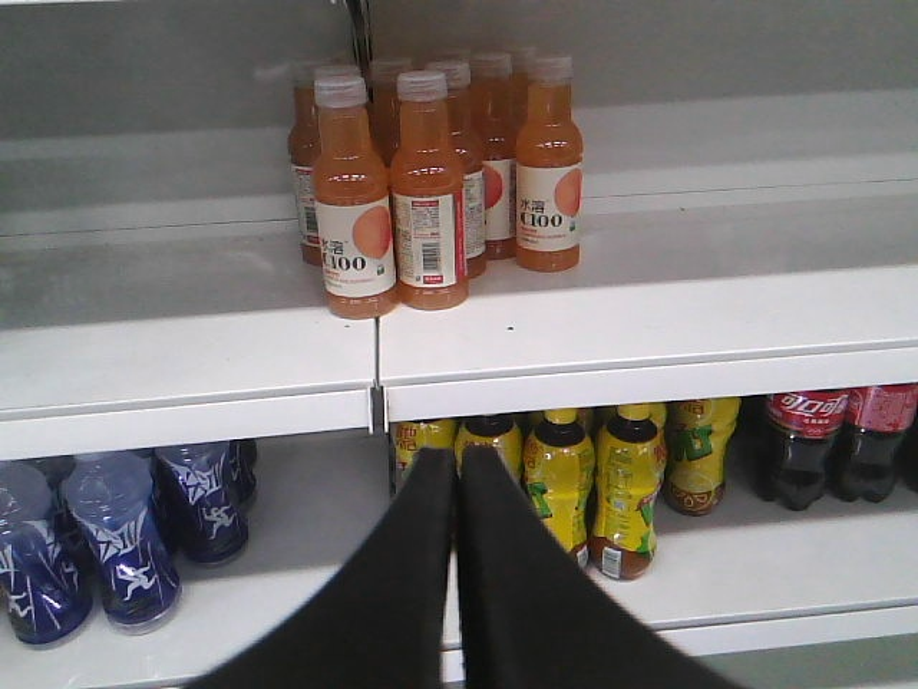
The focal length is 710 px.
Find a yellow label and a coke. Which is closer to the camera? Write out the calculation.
Yellow label: pixel (628, 467), depth ~ 66.4 cm
Coke: pixel (805, 419), depth ~ 75.3 cm
Compare the depths: 66.4 < 75.3
Closer: yellow label
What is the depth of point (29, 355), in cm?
58.1
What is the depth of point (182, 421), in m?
0.516
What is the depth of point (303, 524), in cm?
82.1
